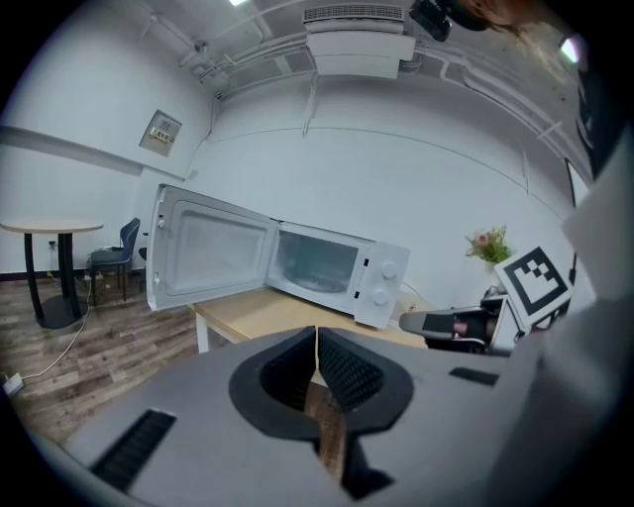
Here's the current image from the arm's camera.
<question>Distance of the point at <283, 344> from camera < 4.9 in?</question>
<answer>Yes</answer>
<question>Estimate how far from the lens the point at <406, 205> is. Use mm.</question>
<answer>1107 mm</answer>
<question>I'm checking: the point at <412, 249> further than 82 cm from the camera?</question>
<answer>Yes</answer>
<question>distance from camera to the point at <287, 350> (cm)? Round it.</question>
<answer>7 cm</answer>
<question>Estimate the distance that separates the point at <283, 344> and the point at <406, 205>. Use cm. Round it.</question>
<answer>137 cm</answer>
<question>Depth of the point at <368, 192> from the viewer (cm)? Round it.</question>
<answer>119 cm</answer>
